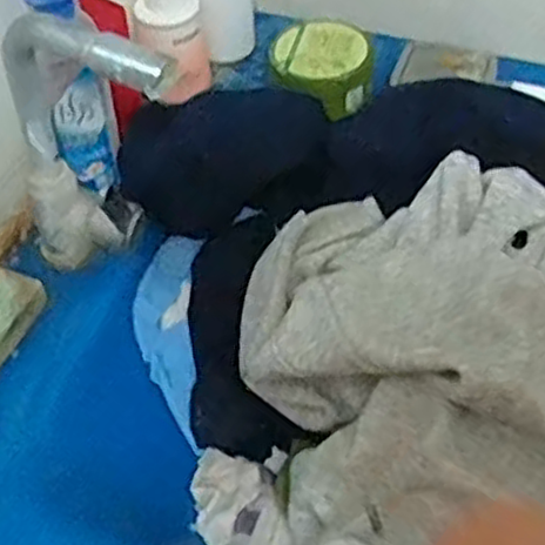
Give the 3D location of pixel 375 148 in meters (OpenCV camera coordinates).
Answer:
(0.090, -0.111, 0.745)

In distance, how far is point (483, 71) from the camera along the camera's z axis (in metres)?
0.805

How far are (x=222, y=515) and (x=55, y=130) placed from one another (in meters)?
0.330

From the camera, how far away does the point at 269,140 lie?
77.1cm

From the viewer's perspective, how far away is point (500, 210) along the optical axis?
63.6 cm

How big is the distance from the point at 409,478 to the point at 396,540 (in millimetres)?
40

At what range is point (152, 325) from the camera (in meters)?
0.710

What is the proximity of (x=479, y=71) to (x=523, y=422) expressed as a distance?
15.51 inches

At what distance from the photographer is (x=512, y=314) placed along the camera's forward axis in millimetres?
577

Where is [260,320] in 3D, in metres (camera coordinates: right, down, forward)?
(-0.011, 0.036, 0.645)

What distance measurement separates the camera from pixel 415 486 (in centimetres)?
55.7

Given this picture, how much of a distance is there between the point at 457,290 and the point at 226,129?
0.972 feet

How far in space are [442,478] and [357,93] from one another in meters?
0.376

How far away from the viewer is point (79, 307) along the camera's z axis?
698 millimetres

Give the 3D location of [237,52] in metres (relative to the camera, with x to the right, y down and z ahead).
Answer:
(-0.037, -0.226, 0.845)

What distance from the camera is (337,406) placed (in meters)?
0.634

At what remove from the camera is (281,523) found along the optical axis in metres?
0.614
